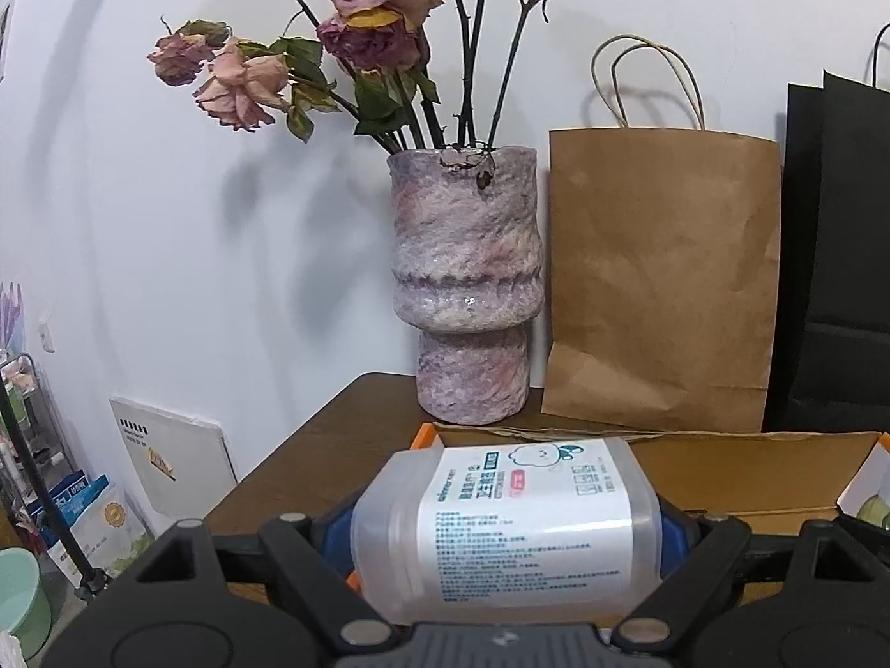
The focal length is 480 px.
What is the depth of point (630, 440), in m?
0.289
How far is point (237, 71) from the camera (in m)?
0.237
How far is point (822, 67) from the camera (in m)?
0.307
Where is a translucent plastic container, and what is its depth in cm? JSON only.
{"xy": [466, 534], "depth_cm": 9.6}
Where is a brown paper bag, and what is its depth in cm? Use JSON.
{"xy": [664, 222], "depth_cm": 36.6}
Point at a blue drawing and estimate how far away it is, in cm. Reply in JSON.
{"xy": [541, 456], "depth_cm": 11.9}
